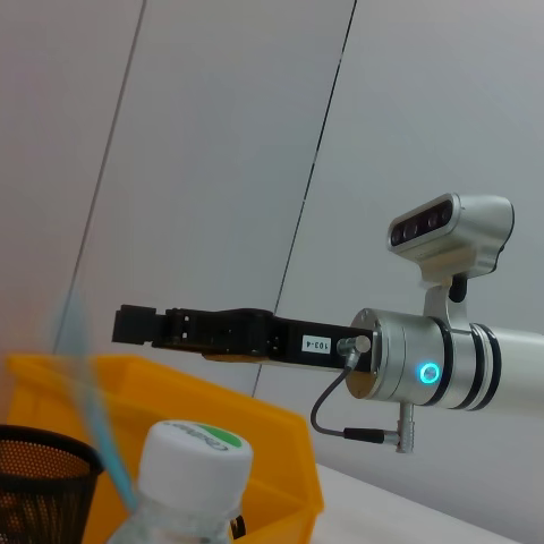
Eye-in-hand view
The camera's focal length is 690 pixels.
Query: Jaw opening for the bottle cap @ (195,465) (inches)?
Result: roughly 1.2in
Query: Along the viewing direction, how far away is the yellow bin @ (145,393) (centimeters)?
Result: I'd estimate 61.5cm.
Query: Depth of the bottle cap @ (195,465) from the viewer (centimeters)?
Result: Estimated at 19.1cm.
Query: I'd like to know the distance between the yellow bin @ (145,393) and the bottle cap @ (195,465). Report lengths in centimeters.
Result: Somewhere around 44.2cm.
